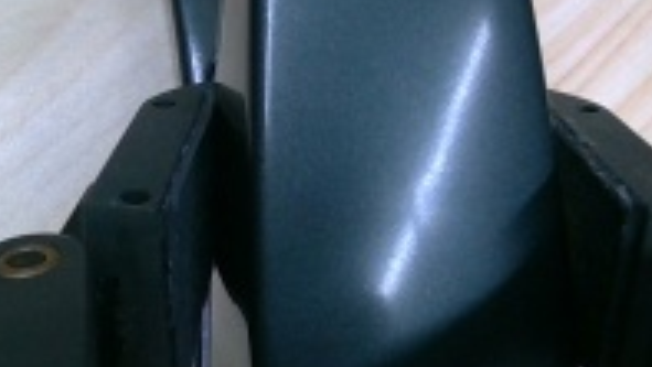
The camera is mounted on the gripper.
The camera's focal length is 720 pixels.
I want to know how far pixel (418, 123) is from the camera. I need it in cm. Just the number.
8.5
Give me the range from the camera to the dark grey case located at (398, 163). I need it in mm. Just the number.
84
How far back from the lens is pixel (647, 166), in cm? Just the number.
8.3
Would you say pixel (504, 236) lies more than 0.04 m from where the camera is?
yes
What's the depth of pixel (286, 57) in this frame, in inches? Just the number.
3.3
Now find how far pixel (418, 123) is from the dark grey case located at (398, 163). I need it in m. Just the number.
0.005
